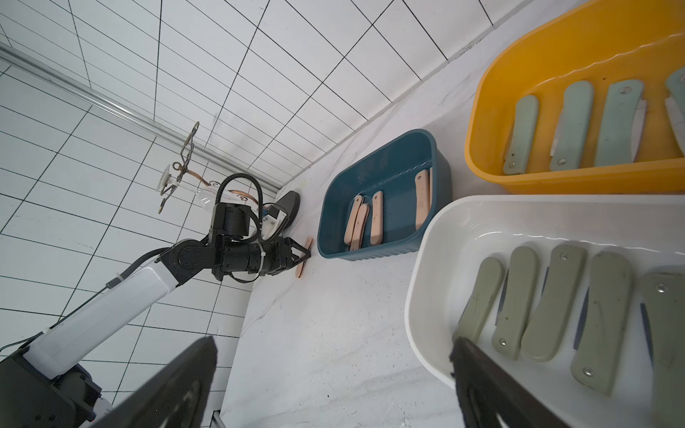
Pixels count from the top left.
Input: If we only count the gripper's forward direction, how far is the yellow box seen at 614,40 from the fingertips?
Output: 21.3 centimetres
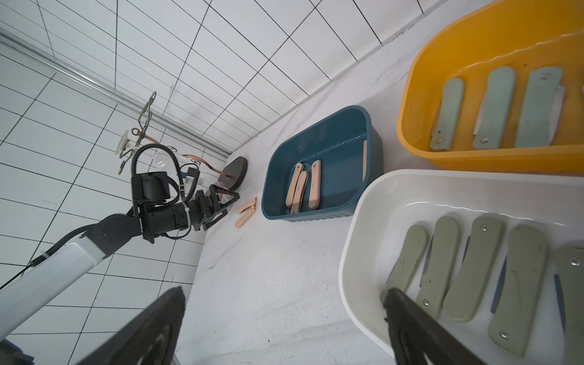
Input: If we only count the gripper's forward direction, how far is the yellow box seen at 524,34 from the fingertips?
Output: 20.1 centimetres
